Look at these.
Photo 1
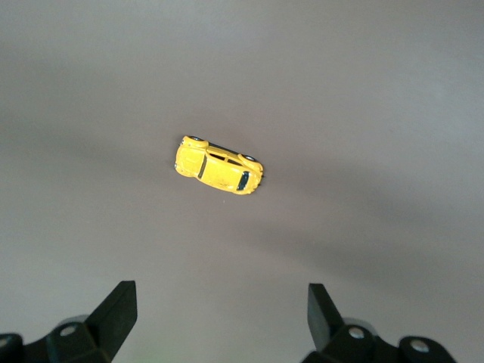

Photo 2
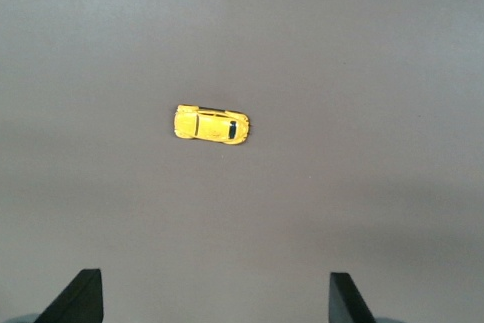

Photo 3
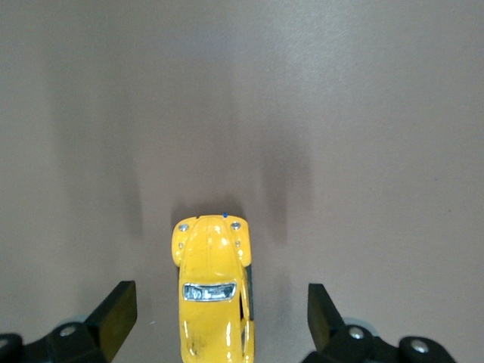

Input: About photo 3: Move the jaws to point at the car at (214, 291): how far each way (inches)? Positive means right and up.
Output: -0.2, -0.1
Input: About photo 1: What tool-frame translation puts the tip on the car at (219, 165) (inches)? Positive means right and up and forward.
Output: -0.6, +2.3, +7.3
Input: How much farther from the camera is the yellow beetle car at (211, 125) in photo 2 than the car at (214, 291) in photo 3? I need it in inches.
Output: 14.7
